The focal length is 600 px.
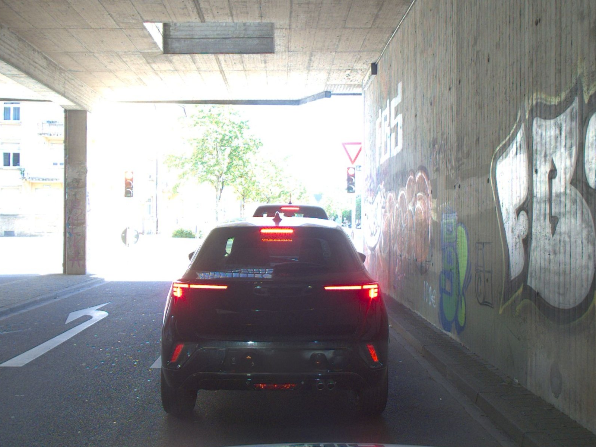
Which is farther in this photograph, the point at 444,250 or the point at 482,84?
the point at 444,250

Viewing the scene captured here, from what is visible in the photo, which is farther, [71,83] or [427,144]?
[71,83]

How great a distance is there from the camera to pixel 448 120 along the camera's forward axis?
793 cm

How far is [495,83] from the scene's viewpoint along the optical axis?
6.23 m

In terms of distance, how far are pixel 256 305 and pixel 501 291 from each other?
293 cm

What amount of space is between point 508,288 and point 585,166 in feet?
5.87

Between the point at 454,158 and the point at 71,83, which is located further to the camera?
the point at 71,83

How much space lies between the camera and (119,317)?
31.0ft

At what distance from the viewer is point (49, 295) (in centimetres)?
1136

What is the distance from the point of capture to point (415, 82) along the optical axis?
988 cm

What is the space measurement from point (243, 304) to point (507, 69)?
351 centimetres

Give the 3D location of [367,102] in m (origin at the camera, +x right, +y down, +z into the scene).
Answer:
(1.78, -2.93, 15.25)

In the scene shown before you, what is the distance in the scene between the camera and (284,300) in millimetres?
4350

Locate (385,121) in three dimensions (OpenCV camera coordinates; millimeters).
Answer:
(1847, -2054, 12665)

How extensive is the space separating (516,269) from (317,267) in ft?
7.40

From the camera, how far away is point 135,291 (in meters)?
12.7

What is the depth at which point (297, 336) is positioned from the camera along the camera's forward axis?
4285 mm

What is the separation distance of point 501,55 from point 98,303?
8.20 meters

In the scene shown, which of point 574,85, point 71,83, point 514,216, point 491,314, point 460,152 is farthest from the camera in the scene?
point 71,83

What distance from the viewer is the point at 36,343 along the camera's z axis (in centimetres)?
742

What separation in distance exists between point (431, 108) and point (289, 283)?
538 cm

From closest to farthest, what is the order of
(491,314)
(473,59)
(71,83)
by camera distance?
(491,314) < (473,59) < (71,83)

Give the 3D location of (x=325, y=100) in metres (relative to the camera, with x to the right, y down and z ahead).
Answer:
(0.77, -3.29, 16.78)
